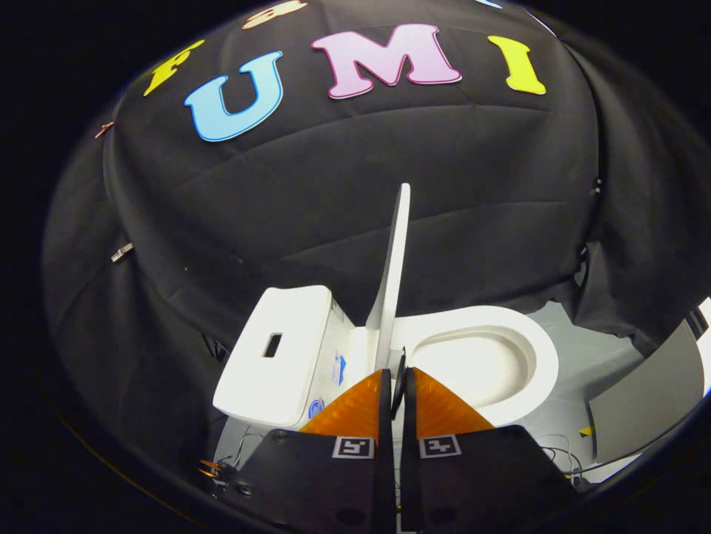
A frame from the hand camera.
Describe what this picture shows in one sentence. A fisheye view over a gripper with orange fingers shows a white toilet with its lid raised, in front of a black cloth backdrop decorated with colorful letters.
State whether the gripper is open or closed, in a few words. Closed, or nearly so
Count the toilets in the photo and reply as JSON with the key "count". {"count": 1}
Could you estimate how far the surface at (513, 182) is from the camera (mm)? 601
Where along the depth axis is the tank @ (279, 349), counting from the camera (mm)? 421
